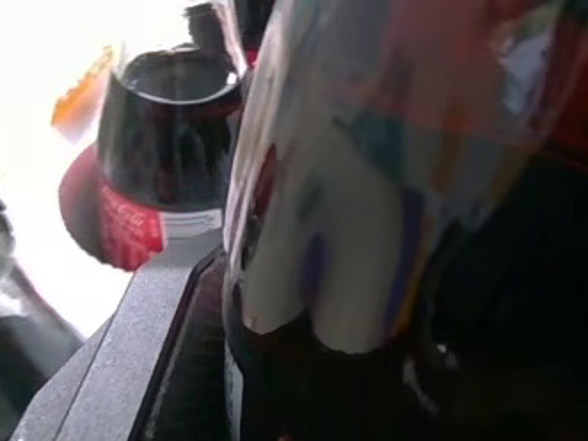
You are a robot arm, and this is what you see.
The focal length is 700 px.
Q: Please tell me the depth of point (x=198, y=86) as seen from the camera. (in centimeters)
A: approximately 19.1 cm
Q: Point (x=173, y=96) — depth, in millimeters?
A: approximately 190 mm
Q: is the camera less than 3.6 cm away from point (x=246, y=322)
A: no
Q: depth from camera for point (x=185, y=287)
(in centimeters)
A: approximately 7.7 cm
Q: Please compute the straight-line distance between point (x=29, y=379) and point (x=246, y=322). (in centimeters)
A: approximately 8.2 cm
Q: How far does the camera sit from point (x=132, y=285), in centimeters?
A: approximately 8.0 cm
